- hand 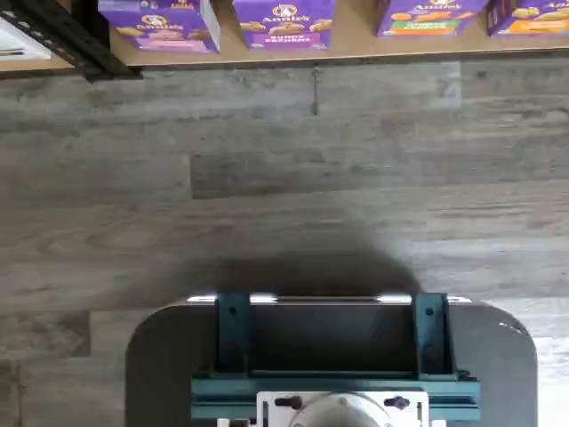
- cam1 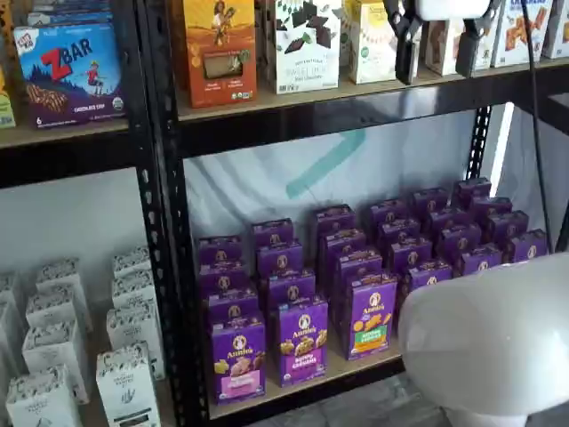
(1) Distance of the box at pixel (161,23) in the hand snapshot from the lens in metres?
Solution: Approximately 0.768m
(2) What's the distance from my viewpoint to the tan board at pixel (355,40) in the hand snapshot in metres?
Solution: Approximately 0.921m
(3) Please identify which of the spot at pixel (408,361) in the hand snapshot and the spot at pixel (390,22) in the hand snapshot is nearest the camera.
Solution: The spot at pixel (408,361) in the hand snapshot
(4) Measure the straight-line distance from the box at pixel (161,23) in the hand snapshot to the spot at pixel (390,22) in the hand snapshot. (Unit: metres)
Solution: Approximately 0.350m
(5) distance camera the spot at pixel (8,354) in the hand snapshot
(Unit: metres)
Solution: Approximately 0.998m
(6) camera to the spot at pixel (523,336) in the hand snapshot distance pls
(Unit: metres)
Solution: Approximately 0.645m
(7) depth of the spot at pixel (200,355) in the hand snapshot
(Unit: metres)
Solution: Approximately 0.647m
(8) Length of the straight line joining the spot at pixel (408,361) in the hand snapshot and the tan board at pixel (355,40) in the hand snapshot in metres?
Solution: Approximately 0.552m
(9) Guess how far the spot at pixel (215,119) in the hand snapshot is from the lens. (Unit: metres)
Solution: Approximately 0.994m
